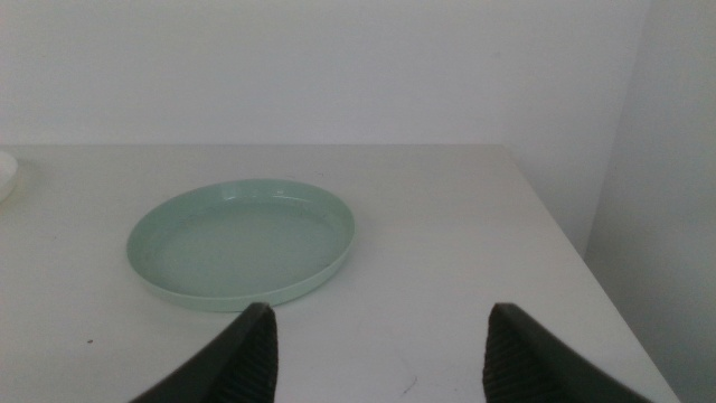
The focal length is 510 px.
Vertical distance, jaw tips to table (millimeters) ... 165
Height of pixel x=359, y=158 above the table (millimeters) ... 0
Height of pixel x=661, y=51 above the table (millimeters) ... 128
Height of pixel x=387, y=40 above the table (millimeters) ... 129
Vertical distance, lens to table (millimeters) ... 249
